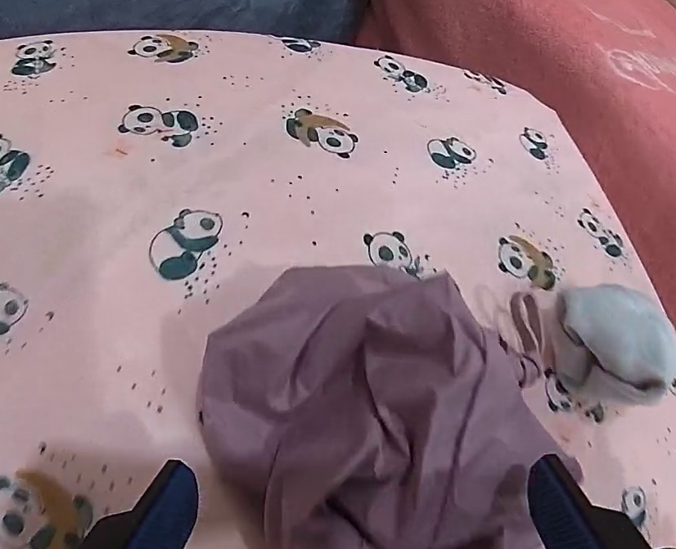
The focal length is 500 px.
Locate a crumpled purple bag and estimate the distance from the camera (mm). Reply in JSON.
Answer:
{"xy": [376, 438], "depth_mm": 104}

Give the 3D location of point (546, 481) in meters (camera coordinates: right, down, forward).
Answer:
(0.045, 0.044, 0.095)

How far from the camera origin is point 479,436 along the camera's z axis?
10.2 cm

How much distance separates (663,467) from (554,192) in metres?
0.159

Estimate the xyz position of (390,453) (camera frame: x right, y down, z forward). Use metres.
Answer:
(0.011, 0.039, 0.104)

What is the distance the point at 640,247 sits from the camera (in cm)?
34.8

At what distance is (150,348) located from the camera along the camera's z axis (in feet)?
0.493

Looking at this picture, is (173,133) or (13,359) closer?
(13,359)

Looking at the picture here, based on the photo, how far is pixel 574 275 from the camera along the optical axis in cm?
23.3

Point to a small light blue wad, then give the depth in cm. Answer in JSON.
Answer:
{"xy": [618, 344], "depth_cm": 16.7}

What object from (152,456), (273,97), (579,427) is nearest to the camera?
(152,456)

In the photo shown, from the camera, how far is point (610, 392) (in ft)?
0.581

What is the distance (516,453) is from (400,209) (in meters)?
0.129

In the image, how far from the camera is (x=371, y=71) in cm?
27.1

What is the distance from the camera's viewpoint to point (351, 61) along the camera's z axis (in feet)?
0.888

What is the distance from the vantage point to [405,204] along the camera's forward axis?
218 millimetres

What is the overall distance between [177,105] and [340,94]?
3.28 inches

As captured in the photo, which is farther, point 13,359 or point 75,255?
point 75,255

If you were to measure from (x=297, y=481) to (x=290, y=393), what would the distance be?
2.1 cm
